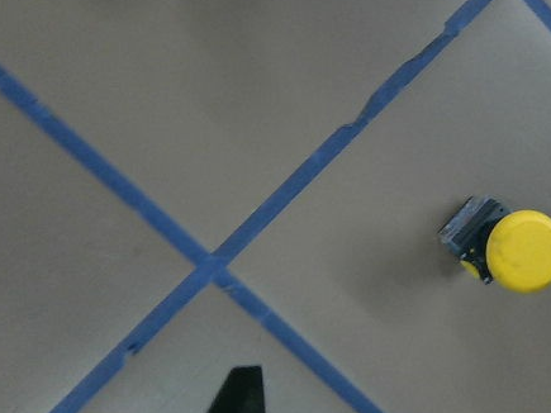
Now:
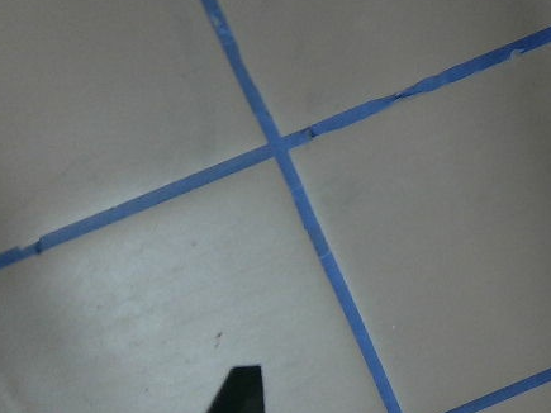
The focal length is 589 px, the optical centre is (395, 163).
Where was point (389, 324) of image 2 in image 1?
out of view
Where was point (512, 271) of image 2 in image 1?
out of view
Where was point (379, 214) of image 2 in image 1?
out of view
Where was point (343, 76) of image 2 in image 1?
out of view
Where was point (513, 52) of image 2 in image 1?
[123, 357]
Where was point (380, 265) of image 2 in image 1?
out of view
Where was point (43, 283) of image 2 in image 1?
out of view
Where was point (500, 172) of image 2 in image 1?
out of view
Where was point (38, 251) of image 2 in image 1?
out of view
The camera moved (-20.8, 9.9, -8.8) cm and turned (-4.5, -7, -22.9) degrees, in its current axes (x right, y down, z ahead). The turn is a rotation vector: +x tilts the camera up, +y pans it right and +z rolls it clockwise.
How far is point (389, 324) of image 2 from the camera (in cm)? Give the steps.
Match in image 1: out of view, so can't triangulate
Depth ≈ 43.7 cm
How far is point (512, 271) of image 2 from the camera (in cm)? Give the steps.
Match in image 1: out of view, so can't triangulate
Depth ≈ 43.8 cm
